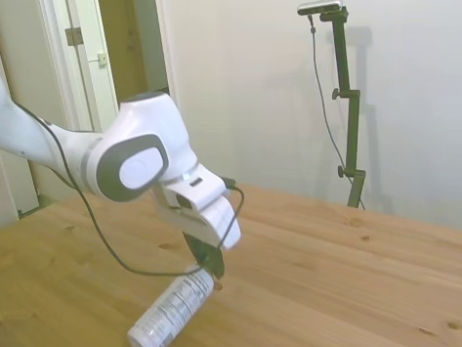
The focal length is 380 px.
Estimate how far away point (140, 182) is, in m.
0.527
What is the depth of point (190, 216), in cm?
61.9
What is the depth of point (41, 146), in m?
0.561
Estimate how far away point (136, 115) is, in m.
0.548
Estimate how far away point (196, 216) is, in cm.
60.8
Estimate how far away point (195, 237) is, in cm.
68.0
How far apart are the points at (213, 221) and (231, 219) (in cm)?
3.2
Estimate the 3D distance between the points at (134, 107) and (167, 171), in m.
0.112
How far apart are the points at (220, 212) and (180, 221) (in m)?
0.120
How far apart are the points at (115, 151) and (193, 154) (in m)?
0.148
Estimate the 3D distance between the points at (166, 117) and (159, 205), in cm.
21.3
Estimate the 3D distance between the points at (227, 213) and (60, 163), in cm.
26.4
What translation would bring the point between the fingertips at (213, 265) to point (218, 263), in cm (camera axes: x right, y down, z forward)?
0.8, -1.2, -2.2
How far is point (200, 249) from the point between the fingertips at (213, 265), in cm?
3.8
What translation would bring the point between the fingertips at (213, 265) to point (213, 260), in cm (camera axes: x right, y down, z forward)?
-0.1, -2.1, -3.2
